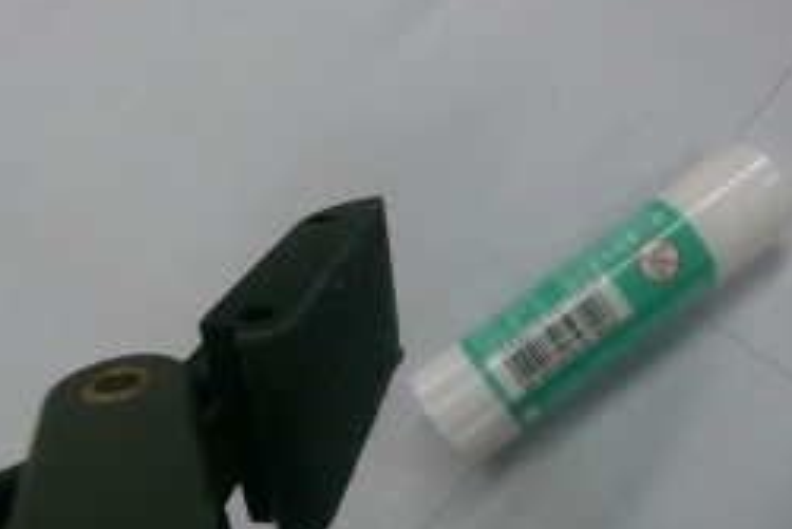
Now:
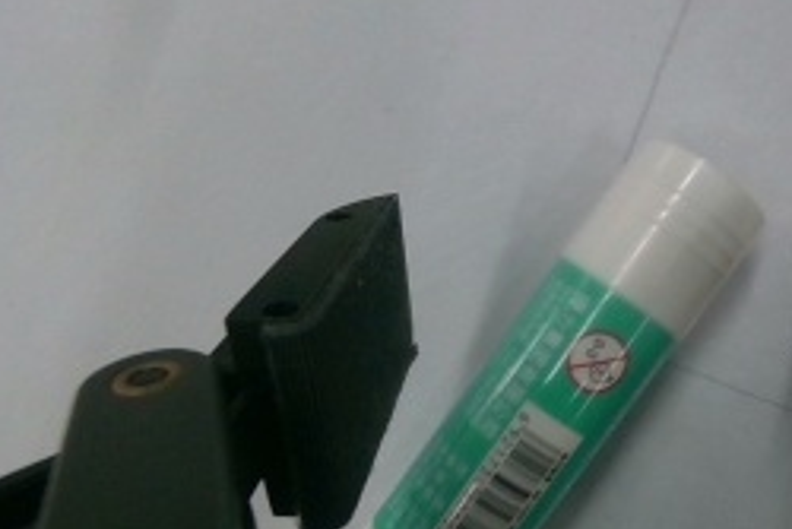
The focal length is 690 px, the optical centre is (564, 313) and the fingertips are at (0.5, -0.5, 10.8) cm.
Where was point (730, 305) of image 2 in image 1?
[756, 283]
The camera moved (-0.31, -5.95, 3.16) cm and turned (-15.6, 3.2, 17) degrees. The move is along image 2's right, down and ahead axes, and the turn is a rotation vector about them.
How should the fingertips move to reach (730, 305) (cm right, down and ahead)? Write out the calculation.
Match in image 1: (756, 283)
Lens distortion: small
Corrected for the turn = (756, 283) rotated by (15.6, -3.2, -17) degrees = (679, 39)
Parallax in y = 39 - 305 = -266 px
Pixels from centre = 39 - 313 = -274 px
Depth = (focal length · move down - pixels from centre · move ahead) / parallax = (690 · (-5.95) - (-274) · 3.16) / (-266) = (-4105.5 - (-865.84)) / (-266) = -3239.66 / (-266) = 12.2 cm
Right of the camera = (x - centre x) · depth / focal length = (730 - 564) · 12.2 / 690 = 2.9 cm
Down from the camera = (y - centre y) · depth / focal length = (305 - 313) · 12.2 / 690 = -0.1 cm
From the fingertips = (right, down, depth) - fingertips = (2.9, -0.1, 12.2) - (0.5, -0.5, 10.8) = (2.4, 0.4, 1.4) cm
Would closing now pinch that exact spot? maybe
